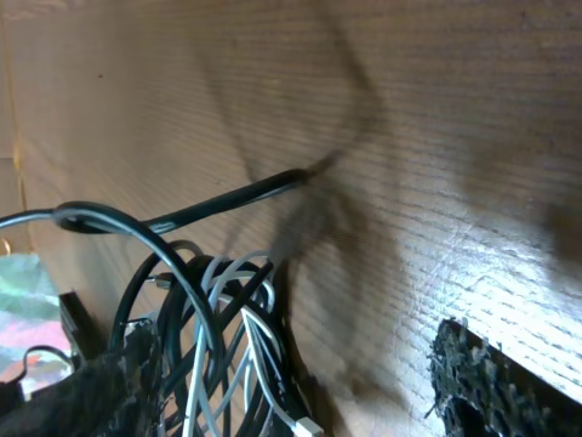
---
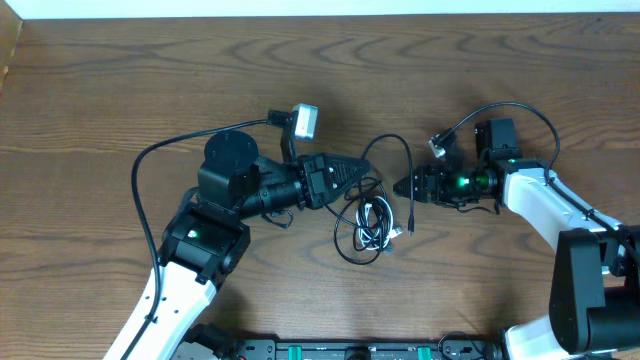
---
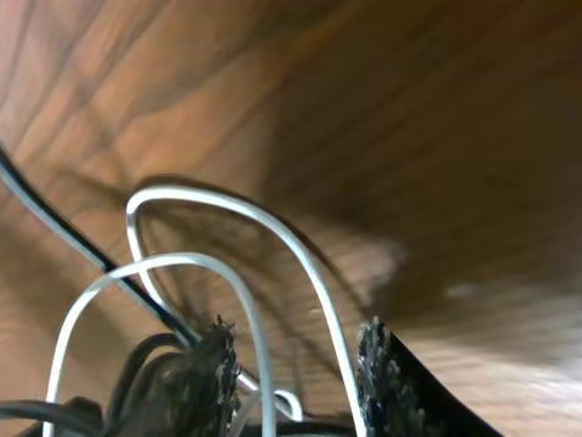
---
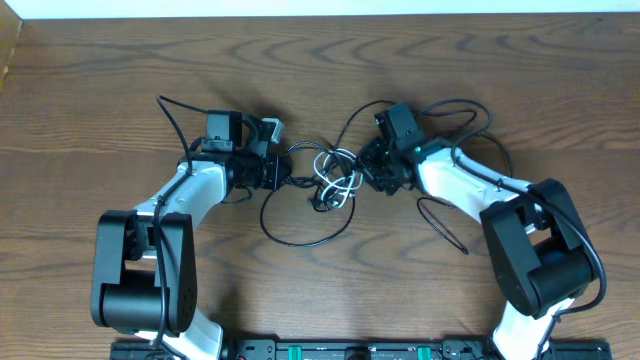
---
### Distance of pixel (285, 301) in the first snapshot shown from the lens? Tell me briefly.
Approximately 199 millimetres.

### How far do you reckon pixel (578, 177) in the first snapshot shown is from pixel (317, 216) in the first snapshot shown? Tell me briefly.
Straight line: 96 millimetres.

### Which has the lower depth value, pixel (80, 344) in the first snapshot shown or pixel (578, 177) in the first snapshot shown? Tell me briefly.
Closer: pixel (578, 177) in the first snapshot shown

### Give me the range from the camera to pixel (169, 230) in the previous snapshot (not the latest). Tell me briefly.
Close to 125 millimetres.

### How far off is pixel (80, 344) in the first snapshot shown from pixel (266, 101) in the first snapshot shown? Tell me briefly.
I get 454 millimetres.

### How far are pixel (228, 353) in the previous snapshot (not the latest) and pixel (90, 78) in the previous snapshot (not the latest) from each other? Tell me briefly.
My estimate is 83 millimetres.

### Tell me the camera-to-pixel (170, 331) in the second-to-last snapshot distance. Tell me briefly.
Somewhere near 162 millimetres.

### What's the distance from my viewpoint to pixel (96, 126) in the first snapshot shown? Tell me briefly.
I'd estimate 385 millimetres.

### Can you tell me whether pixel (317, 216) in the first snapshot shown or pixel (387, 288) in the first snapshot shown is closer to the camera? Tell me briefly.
Pixel (387, 288) in the first snapshot shown, I think.

